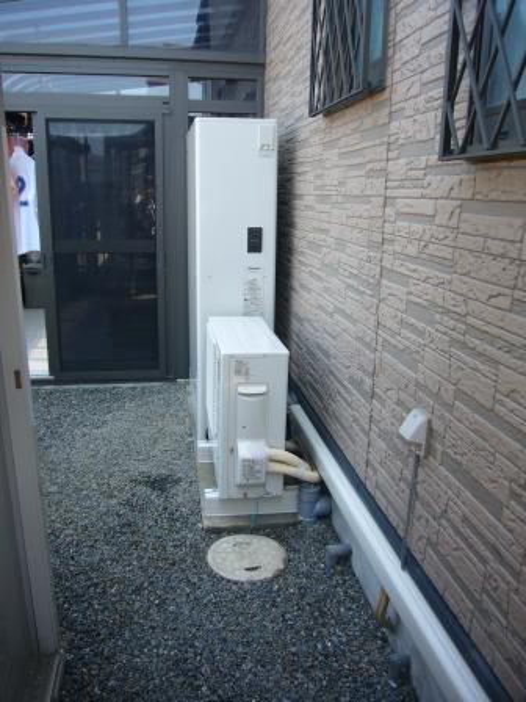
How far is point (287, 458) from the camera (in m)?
2.55
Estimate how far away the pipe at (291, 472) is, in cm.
261.6
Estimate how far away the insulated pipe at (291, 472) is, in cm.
261.6
